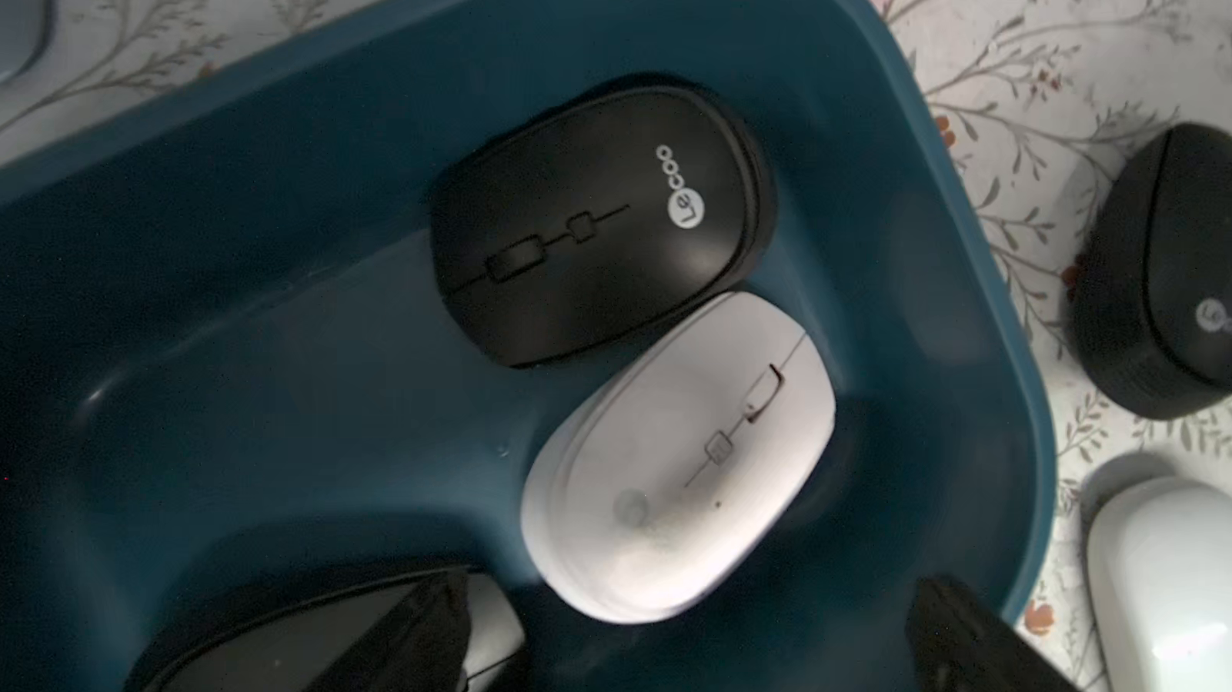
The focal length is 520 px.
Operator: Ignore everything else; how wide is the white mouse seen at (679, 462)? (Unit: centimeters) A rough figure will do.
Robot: Somewhere near 5 cm.
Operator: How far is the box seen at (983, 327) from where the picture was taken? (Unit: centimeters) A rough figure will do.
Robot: Depth: 11 cm.
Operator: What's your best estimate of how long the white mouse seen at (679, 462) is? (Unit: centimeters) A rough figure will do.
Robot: Somewhere around 9 cm.
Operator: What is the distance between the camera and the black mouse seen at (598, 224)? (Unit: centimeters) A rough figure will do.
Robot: It's roughly 13 cm from the lens.
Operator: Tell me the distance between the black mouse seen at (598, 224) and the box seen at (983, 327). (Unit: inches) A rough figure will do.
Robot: Looks like 4 in.
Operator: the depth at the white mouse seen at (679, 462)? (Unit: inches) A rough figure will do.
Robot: I'd say 5 in.
